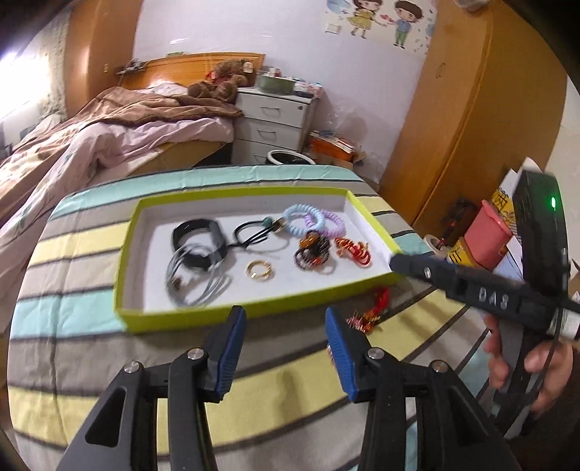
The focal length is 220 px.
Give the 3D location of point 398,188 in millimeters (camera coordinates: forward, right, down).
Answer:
(1143, 642, -378)

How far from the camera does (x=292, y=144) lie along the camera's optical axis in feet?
3.694

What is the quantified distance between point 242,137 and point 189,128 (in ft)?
1.396

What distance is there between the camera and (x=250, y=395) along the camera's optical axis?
136 mm

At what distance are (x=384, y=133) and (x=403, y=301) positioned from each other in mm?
1543

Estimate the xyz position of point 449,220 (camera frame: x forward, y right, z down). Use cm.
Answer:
(79.9, 72.7, -15.0)

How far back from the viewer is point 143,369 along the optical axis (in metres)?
0.065

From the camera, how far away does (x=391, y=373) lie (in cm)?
6.4

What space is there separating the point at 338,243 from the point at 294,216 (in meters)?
0.071

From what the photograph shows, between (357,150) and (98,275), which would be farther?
(357,150)

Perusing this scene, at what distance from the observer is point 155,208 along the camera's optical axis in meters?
0.227

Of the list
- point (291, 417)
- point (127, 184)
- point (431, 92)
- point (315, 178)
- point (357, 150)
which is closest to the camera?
point (291, 417)

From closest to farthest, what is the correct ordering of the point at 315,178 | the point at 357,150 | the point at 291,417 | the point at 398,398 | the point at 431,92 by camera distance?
the point at 398,398, the point at 291,417, the point at 315,178, the point at 431,92, the point at 357,150

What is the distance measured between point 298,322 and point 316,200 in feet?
0.594

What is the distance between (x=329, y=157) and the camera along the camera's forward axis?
132.8 centimetres

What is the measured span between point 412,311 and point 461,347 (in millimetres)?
87

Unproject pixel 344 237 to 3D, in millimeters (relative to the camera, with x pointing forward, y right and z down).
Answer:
(278, 72, -20)

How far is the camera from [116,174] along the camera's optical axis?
520 millimetres

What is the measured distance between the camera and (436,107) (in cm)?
72.4

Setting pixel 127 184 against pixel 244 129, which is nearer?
pixel 127 184

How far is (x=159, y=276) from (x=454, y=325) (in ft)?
1.107

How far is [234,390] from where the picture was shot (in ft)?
0.445

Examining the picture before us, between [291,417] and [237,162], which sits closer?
[291,417]
